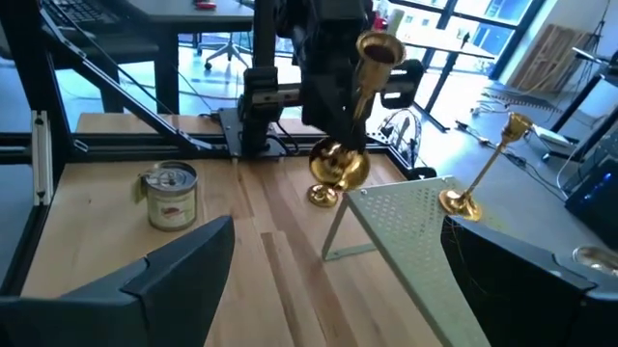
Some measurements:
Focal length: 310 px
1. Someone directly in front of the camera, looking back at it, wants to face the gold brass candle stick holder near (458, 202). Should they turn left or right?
left
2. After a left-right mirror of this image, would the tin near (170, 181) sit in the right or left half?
right
